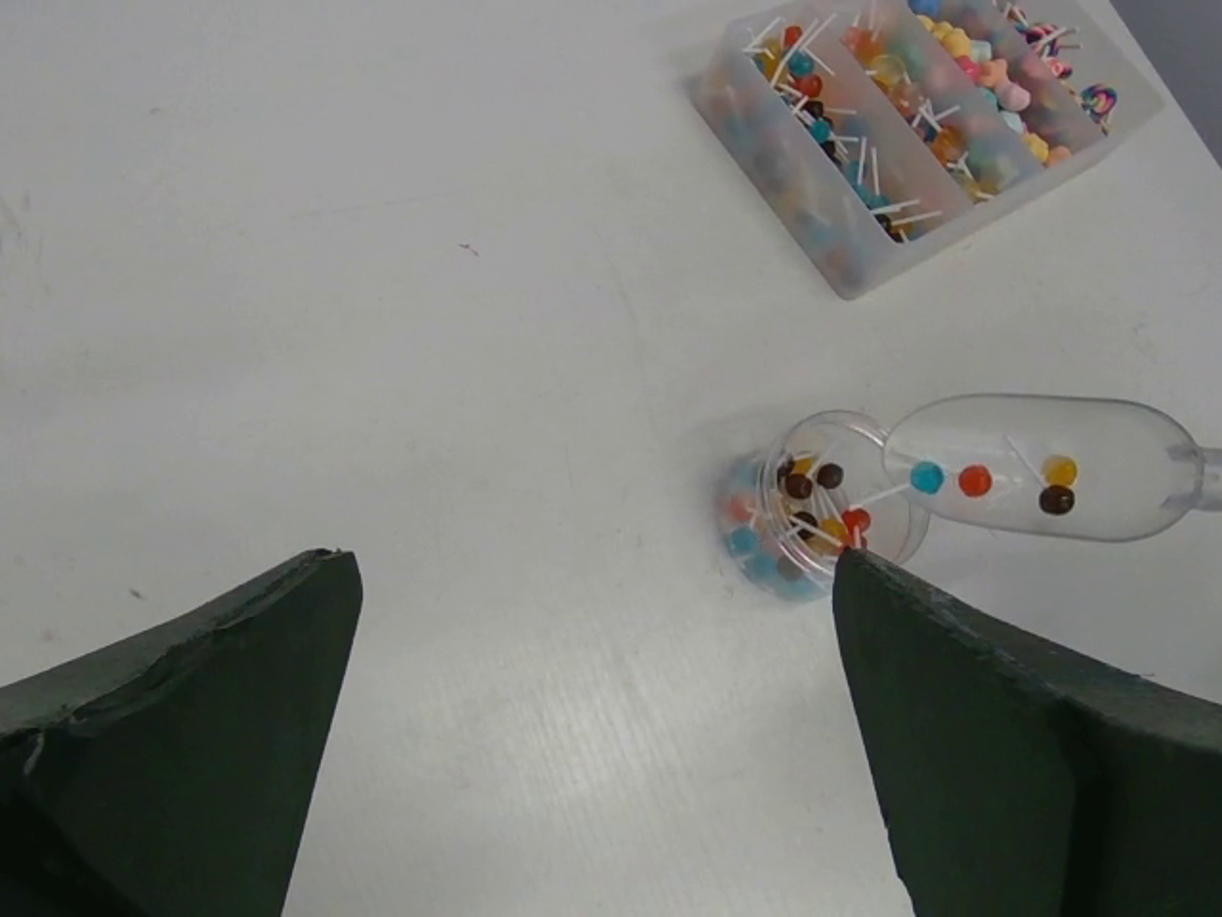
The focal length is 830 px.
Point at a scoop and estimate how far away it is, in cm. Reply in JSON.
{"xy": [1085, 469], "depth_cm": 32.9}
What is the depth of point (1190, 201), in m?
0.62
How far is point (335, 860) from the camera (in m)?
0.34
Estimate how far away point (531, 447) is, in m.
0.42
